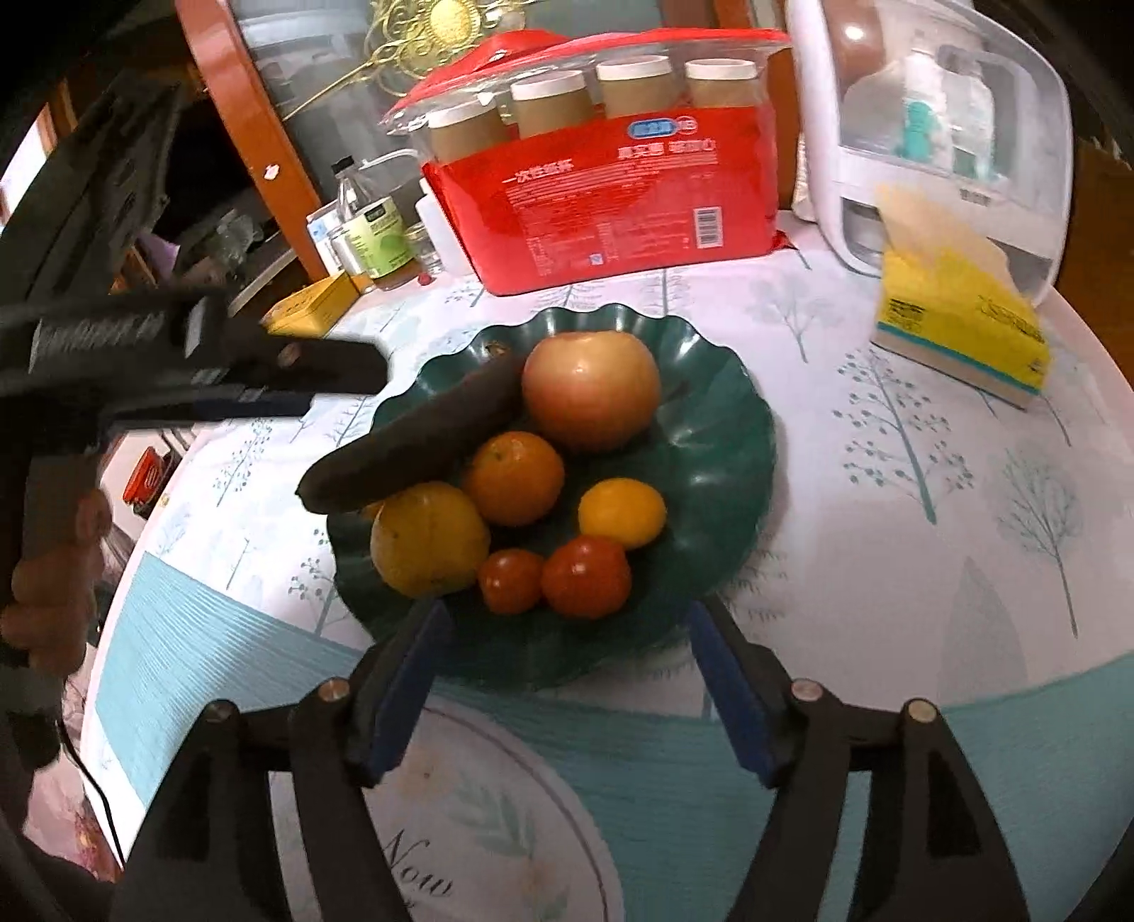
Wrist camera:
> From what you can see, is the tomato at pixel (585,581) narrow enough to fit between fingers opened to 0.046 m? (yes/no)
yes
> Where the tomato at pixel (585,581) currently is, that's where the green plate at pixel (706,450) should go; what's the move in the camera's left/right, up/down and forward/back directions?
0.061 m to the left; 0.052 m down; 0.046 m back
